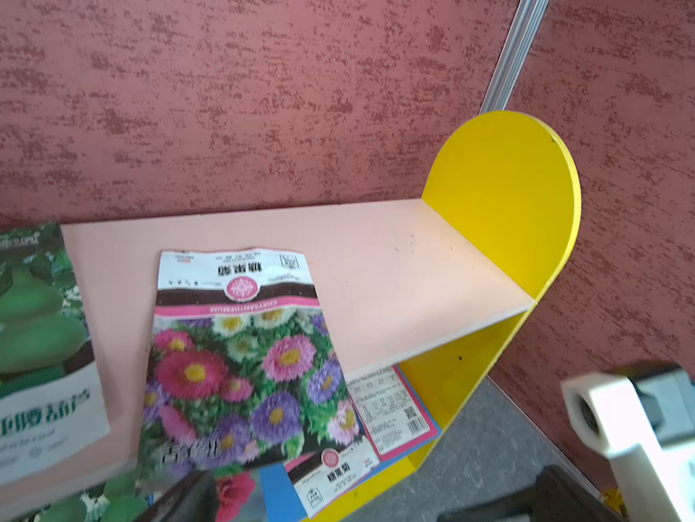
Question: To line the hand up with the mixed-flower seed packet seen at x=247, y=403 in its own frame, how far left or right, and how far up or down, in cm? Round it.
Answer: Left 7 cm and down 5 cm

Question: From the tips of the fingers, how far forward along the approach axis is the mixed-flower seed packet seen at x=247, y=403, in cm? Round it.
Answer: ~8 cm

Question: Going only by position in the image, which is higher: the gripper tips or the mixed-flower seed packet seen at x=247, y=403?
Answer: The mixed-flower seed packet seen at x=247, y=403

